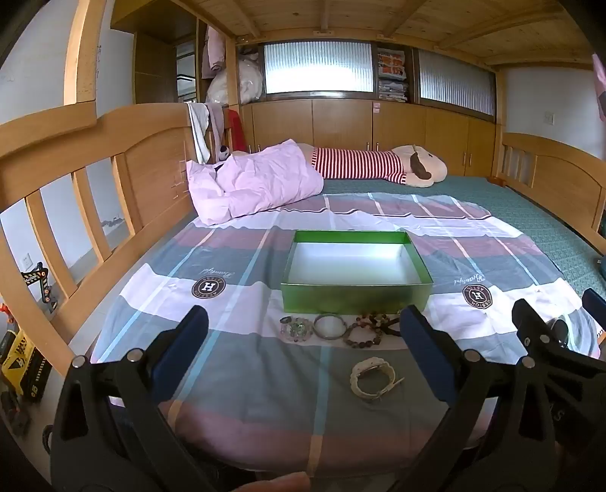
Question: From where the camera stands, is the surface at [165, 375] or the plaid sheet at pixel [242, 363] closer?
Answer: the surface at [165, 375]

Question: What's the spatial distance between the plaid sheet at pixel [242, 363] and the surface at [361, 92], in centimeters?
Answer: 157.6 cm

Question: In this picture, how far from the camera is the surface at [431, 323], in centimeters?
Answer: 36.7 cm

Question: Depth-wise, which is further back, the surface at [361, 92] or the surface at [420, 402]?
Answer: the surface at [361, 92]

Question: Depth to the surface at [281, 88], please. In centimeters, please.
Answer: 128.9 cm

